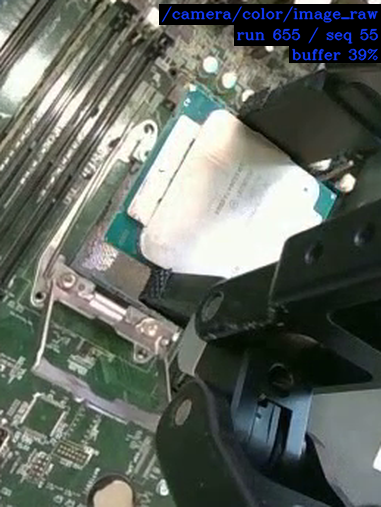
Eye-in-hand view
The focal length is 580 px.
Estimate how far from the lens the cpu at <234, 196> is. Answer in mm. 148 mm
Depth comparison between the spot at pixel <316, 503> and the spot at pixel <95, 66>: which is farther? the spot at pixel <95, 66>
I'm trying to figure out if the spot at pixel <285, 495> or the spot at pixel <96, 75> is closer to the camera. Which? the spot at pixel <285, 495>
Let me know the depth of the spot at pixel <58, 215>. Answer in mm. 271 mm
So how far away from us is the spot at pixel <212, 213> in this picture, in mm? 146 mm
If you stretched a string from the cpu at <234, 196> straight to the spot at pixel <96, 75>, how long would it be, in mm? 156 mm
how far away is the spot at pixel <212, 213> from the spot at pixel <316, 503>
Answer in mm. 75 mm
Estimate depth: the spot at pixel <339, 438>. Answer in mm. 245 mm
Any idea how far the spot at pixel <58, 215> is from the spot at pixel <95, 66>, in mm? 71 mm
